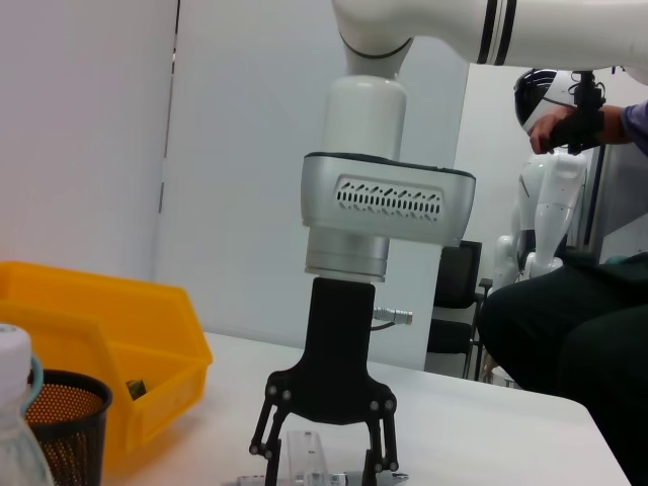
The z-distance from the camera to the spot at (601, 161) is 74.2 in.
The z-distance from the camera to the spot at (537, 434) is 25.3 in.
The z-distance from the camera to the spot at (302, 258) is 33.3 in.
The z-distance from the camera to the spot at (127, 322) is 22.3 in.
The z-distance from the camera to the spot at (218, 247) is 34.3 in.
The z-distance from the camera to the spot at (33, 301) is 23.0 in.
